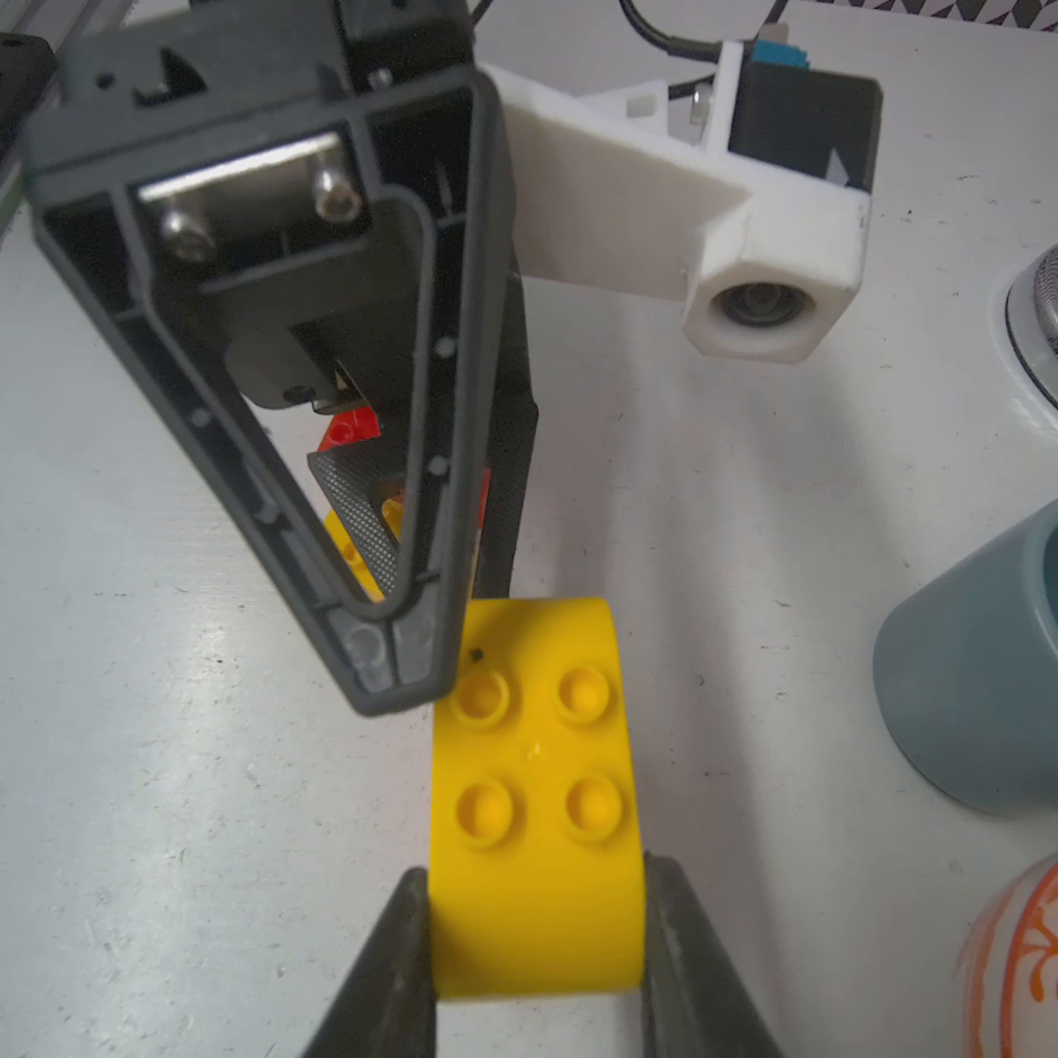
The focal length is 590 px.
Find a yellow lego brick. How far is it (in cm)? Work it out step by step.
Pixel: (538, 868)
Opposite edges: (432, 800), (634, 791)
Size in the image = √((634 − 432)² + (800 − 791)²) = 202 px
Real size ≈ 3.0 cm
Distance from the camera = focal length × real size / size in the image = 590 × 3.0 / 202 = 8.8 cm
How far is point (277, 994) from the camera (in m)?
0.161
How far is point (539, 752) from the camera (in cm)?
9.0
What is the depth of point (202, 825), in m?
0.177
